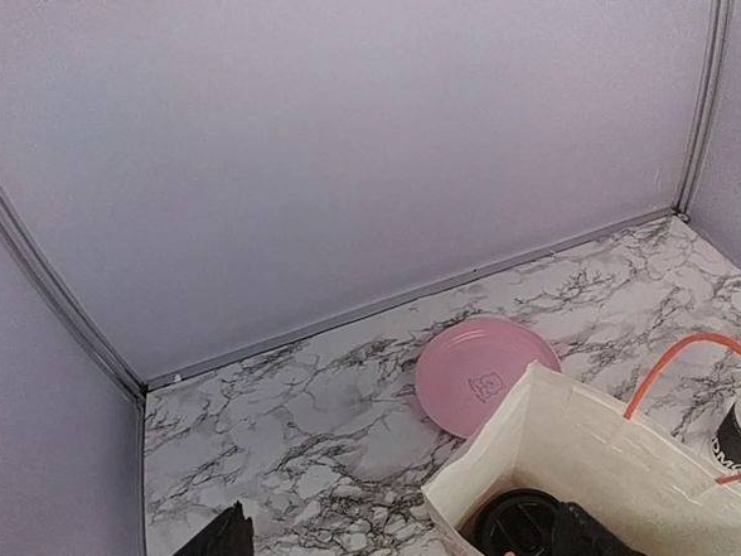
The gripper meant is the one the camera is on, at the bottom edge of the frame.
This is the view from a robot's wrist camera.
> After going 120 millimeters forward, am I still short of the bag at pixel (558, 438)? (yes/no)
Yes
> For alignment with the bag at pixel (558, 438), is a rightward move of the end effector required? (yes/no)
Yes
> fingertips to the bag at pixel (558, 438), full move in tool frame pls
Right 118 millimeters, down 120 millimeters, forward 164 millimeters
